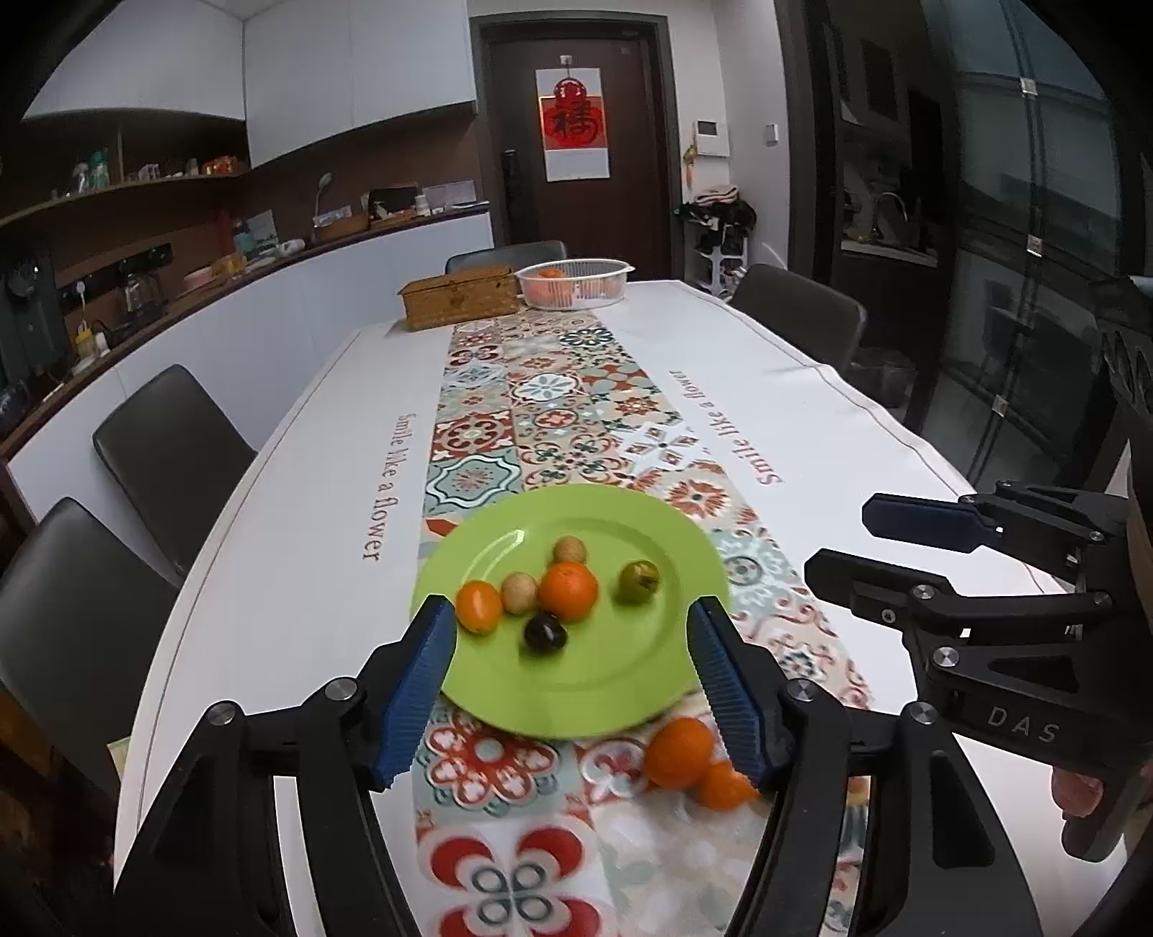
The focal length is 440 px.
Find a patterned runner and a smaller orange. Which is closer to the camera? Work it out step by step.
Patterned runner: pixel (534, 837), depth ≈ 18.1 cm
Smaller orange: pixel (570, 590), depth ≈ 27.6 cm
Depths: 18.1 < 27.6
Closer: patterned runner
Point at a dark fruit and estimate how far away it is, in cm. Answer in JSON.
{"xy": [546, 636], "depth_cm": 26.0}
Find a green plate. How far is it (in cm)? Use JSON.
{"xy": [622, 668], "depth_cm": 25.7}
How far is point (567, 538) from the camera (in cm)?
31.9
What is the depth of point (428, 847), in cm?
17.4
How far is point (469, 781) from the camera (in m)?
0.208
